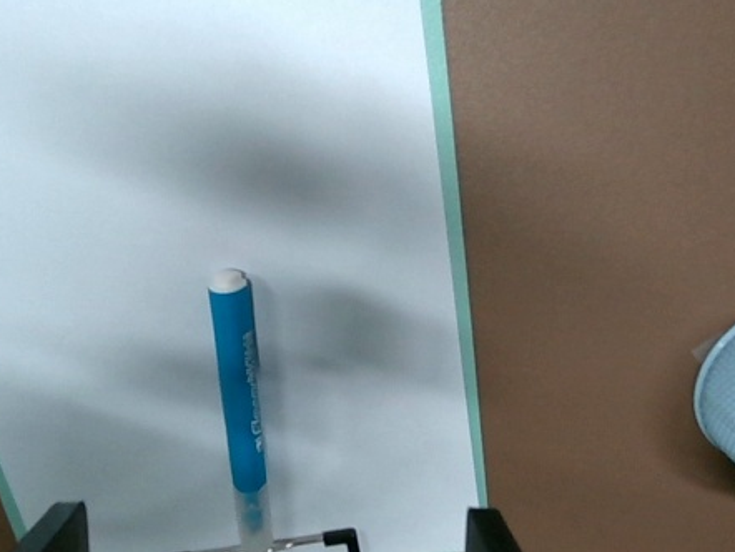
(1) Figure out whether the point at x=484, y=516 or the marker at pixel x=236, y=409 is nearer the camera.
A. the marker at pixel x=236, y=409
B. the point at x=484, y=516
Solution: B. the point at x=484, y=516
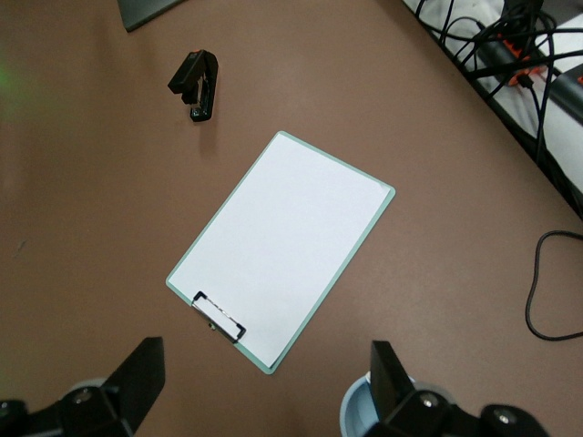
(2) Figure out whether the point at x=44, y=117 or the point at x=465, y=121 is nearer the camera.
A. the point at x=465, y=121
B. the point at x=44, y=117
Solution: A. the point at x=465, y=121
